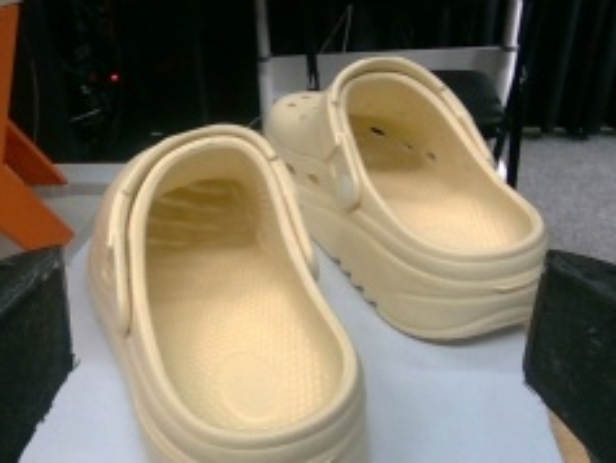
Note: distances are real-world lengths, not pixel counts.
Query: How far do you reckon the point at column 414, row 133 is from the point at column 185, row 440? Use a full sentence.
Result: In the real scene, the point at column 414, row 133 and the point at column 185, row 440 are separated by 0.28 metres, point to point.
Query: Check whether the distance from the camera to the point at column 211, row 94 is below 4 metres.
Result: Yes
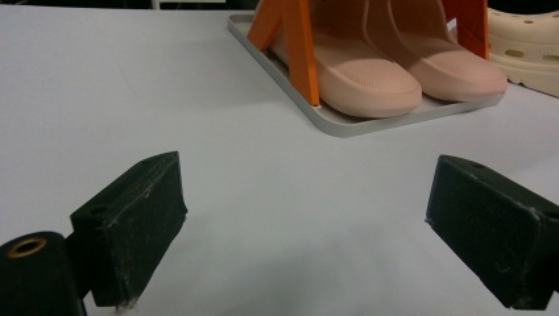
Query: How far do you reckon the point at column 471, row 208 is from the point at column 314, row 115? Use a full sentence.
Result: In the real scene, the point at column 471, row 208 and the point at column 314, row 115 are separated by 0.16 metres, point to point.
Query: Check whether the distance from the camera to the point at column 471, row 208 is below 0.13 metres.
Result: Yes
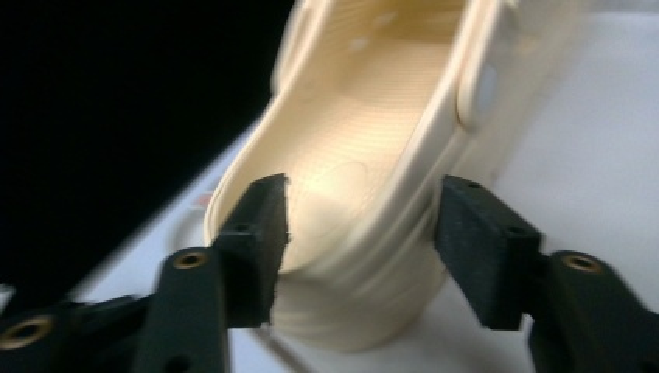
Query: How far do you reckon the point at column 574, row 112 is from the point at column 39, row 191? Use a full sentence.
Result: In the real scene, the point at column 574, row 112 and the point at column 39, row 191 are separated by 0.64 metres, point to point.
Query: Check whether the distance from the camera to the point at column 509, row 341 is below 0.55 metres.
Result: Yes
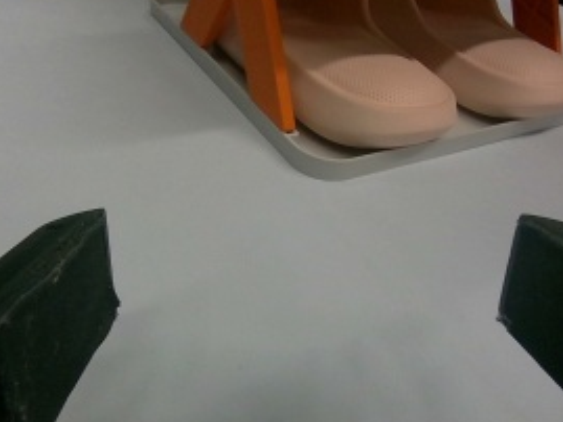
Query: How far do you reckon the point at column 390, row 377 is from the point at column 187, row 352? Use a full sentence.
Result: In the real scene, the point at column 390, row 377 and the point at column 187, row 352 are separated by 0.07 metres, point to point.
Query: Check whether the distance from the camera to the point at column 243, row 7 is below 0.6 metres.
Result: Yes
